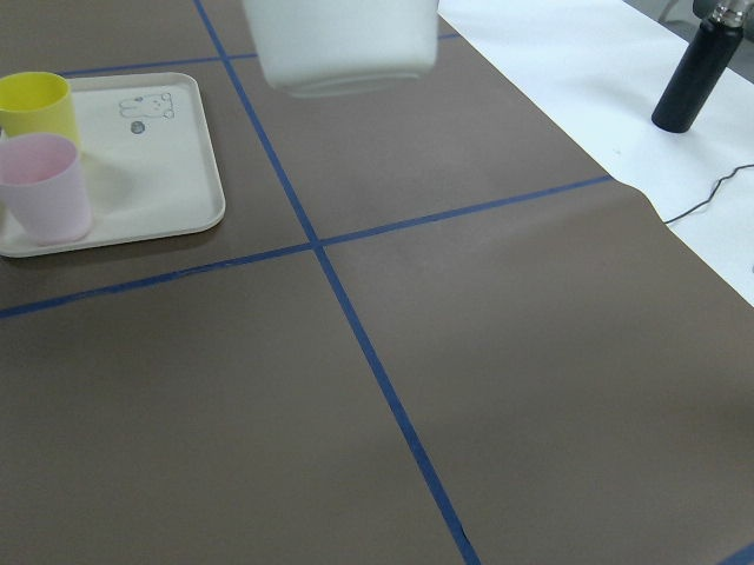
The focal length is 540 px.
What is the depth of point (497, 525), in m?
0.390
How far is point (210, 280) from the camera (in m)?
0.513
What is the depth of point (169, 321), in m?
0.478
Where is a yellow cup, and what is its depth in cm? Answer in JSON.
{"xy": [35, 99], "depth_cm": 57.1}
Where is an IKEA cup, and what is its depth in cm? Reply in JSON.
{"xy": [43, 188], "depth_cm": 46.3}
